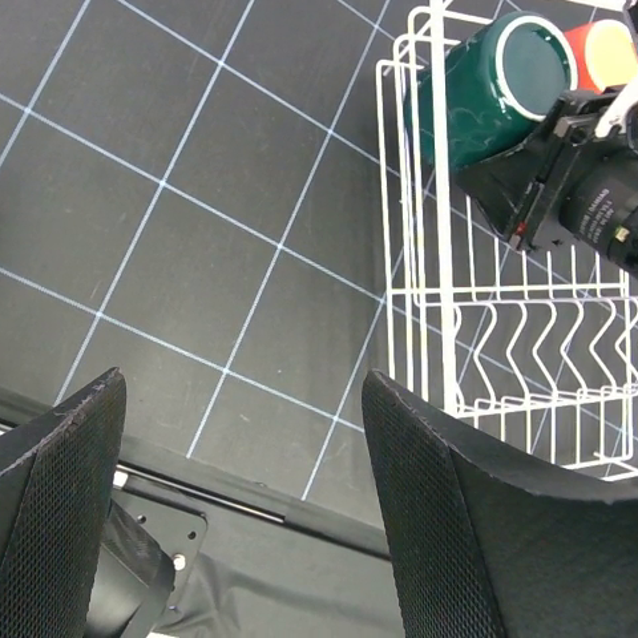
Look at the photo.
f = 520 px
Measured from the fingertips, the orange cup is 39 cm away.
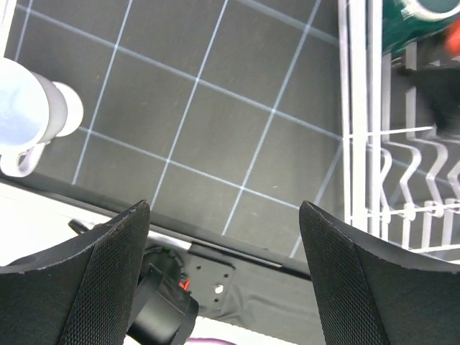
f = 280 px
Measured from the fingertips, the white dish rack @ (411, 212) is 36 cm away.
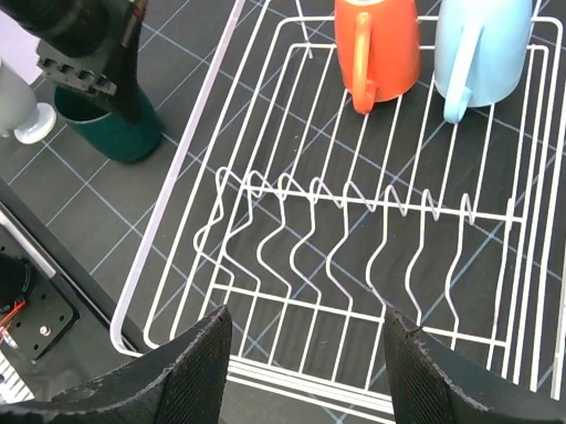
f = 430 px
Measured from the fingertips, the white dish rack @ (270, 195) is 33 cm away.
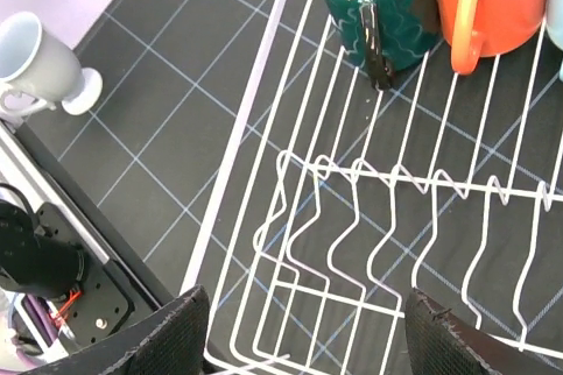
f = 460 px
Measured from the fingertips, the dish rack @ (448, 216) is 26 cm away.
